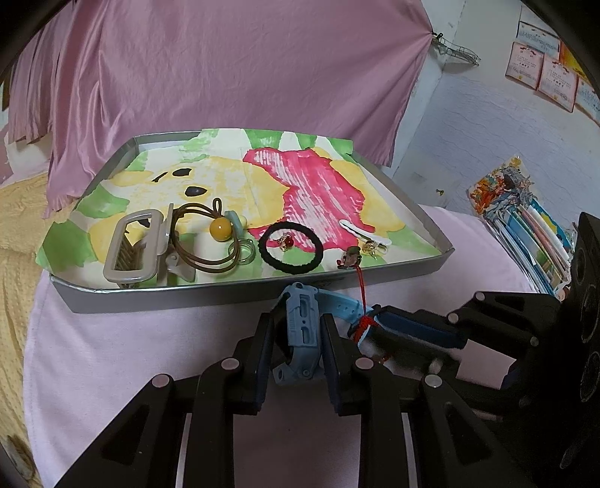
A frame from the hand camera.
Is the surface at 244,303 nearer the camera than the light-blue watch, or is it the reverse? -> The light-blue watch.
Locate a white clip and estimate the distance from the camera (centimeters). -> 364,233, 22 centimetres
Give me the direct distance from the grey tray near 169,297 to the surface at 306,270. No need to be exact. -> Around 10 centimetres.
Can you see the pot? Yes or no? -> No.
